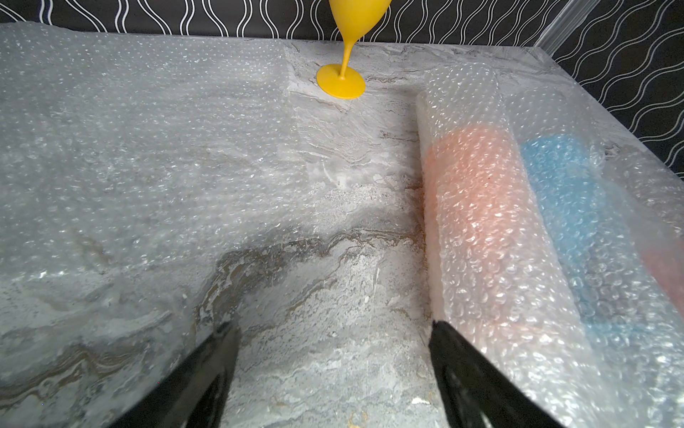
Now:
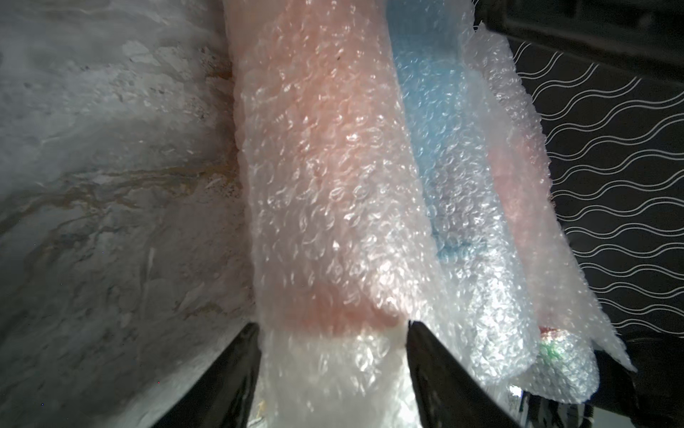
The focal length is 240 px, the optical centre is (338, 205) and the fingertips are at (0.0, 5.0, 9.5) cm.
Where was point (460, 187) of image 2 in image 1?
[604, 264]
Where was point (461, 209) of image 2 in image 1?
[610, 283]
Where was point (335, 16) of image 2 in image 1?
[486, 160]
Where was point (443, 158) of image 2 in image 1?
[583, 242]
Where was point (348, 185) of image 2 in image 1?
[496, 238]
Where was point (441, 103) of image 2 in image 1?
[576, 204]
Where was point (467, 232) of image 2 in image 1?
[619, 303]
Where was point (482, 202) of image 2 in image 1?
[632, 280]
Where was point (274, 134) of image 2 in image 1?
[453, 212]
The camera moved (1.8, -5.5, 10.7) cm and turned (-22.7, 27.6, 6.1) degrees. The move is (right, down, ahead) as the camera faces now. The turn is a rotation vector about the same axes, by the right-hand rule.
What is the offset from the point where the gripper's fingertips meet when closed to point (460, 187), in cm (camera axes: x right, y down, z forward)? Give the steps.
In image 1: (604, 264)
Lens distortion: small, but non-square pixels can throw off triangulation
Depth by eye ≈ 14.6 cm
Right of the camera = (x - centre x) × depth / focal length = (460 - 338) × 14.6 / 240 = 7.4 cm
Down from the camera = (y - centre y) × depth / focal length = (187 - 205) × 14.6 / 240 = -1.1 cm
Offset = (right, down, depth) - fingertips = (7.4, -1.1, 14.6) - (0.0, 5.0, 9.5) = (7.4, -6.1, 5.1) cm
Between the fingers? no
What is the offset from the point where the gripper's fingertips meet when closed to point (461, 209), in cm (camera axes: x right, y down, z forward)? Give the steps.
In image 1: (610, 283)
Lens distortion: small, but non-square pixels can throw off triangulation
Depth by eye ≈ 14.4 cm
Right of the camera = (x - centre x) × depth / focal length = (461 - 338) × 14.4 / 240 = 7.4 cm
Down from the camera = (y - centre y) × depth / focal length = (209 - 205) × 14.4 / 240 = 0.2 cm
Offset = (right, down, depth) - fingertips = (7.4, 0.2, 14.4) - (0.0, 5.0, 9.5) = (7.4, -4.8, 4.9) cm
Between the fingers? no
